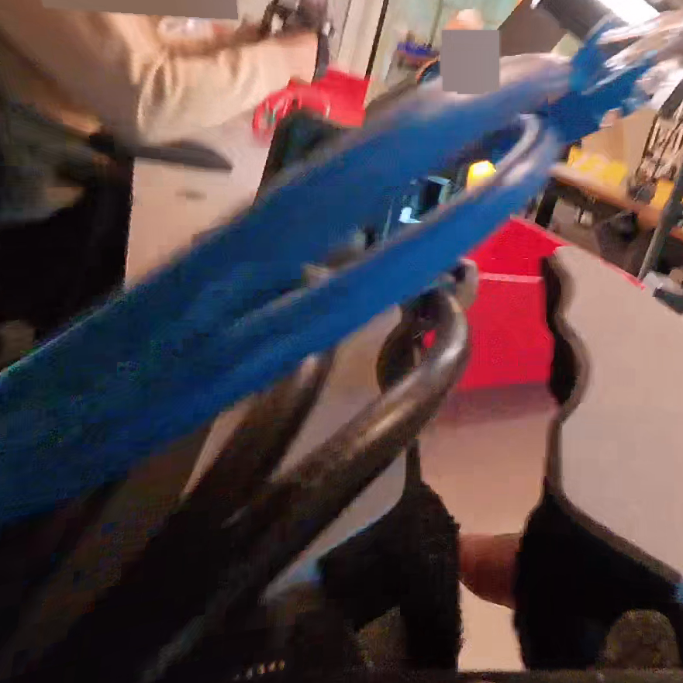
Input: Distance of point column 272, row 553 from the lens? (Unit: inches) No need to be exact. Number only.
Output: 3
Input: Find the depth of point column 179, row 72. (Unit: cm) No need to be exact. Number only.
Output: 93
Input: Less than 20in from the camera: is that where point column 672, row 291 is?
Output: nope
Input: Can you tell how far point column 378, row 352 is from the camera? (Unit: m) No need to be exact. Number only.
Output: 0.10
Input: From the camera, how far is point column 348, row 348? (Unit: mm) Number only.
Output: 100
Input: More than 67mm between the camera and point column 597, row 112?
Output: yep
